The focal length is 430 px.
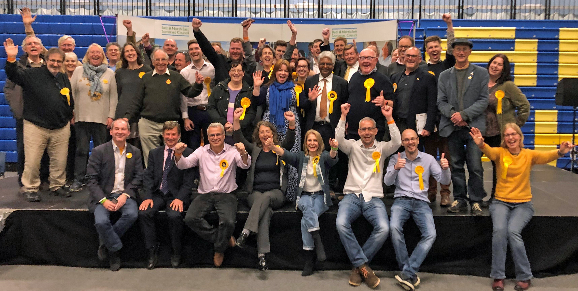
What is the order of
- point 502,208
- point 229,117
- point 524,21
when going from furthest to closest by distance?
1. point 524,21
2. point 229,117
3. point 502,208

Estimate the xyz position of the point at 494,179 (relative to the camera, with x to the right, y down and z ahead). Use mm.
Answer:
(1825, 301, 3826)

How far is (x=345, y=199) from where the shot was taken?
3576mm

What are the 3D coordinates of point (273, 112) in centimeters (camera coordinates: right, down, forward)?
(-14, -31, 401)

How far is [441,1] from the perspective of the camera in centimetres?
869

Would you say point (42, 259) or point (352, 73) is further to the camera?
point (352, 73)

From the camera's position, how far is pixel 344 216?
11.2ft

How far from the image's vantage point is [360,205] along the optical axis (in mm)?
3561

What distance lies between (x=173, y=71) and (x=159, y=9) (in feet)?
15.5

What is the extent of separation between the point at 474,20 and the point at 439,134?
17.2ft

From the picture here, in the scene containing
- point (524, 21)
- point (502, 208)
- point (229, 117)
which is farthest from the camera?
point (524, 21)

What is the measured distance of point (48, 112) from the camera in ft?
13.6

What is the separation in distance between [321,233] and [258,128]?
3.46 feet

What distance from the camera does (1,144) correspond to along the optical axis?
24.4 ft

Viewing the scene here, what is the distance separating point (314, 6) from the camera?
8641 mm

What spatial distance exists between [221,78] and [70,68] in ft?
5.26

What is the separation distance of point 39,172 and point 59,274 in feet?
4.31

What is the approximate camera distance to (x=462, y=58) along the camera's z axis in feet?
12.1

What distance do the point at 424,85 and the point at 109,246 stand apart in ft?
9.86

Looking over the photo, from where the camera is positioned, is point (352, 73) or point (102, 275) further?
point (352, 73)

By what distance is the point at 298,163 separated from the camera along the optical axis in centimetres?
371

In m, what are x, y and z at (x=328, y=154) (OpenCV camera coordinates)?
(0.34, 0.08, 3.68)

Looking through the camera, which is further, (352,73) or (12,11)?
(12,11)
